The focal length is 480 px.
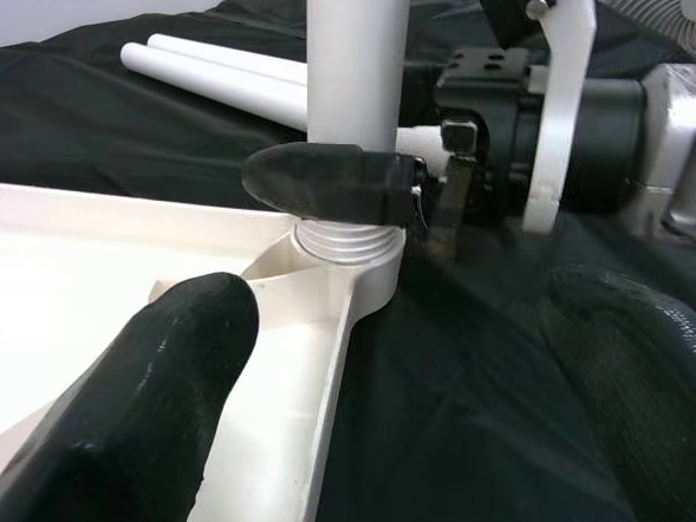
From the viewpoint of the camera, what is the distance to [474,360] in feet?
0.69

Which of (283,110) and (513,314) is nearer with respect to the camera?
(513,314)

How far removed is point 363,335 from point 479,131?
10.6cm

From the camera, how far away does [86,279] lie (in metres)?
0.23

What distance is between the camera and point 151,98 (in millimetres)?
373

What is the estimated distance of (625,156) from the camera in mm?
149

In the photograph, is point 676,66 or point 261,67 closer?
point 676,66

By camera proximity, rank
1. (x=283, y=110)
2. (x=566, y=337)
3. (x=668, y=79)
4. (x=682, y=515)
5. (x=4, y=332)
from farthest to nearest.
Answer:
(x=283, y=110), (x=4, y=332), (x=668, y=79), (x=566, y=337), (x=682, y=515)

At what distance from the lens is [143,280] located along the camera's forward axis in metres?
0.23

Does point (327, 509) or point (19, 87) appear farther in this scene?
point (19, 87)

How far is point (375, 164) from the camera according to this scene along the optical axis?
0.523 ft

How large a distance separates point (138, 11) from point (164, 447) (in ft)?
1.77

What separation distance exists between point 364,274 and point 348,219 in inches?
1.34

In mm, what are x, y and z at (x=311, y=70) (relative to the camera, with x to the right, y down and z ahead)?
(-13, -69, 173)

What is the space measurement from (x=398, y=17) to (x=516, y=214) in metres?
0.08

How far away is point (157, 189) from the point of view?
0.29 m

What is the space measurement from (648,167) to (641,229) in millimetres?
23

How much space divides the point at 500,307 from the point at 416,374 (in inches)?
2.33

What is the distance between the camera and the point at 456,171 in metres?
0.16

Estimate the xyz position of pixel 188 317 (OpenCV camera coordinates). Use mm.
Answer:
(-25, 9, 74)

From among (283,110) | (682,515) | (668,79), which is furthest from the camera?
(283,110)

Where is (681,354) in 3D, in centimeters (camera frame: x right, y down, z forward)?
(4.5, 1.3, 6.4)

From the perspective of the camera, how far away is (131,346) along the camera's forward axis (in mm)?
67
